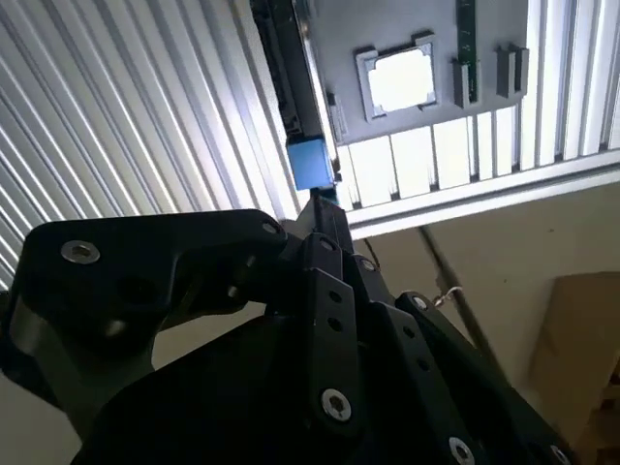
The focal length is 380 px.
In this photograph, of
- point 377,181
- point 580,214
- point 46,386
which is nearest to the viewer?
point 46,386

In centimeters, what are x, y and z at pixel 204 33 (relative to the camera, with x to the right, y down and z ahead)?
(-8.5, -16.1, 30.8)

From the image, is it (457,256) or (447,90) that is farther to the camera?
(457,256)

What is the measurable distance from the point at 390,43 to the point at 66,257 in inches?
11.95

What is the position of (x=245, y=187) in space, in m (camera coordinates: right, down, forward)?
(-0.063, -0.044, 0.381)

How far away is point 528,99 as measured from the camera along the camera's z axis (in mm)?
335

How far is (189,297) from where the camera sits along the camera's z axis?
0.10 metres

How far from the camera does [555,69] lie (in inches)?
12.70

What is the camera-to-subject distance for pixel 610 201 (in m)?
1.18

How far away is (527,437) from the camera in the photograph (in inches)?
3.06

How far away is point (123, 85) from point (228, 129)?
0.10 metres

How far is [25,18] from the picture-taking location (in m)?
0.30

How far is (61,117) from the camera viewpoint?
1.137 feet

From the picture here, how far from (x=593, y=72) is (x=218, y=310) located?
0.38 metres

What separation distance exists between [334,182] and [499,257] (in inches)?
49.60

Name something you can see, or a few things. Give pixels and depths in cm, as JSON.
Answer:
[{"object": "tray", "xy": [426, 29], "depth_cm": 30.1}, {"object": "disk", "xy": [310, 163], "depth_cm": 20.1}, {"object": "chip", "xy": [399, 79], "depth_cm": 30.8}]

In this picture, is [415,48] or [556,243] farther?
[556,243]

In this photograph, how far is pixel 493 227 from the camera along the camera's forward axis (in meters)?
1.23
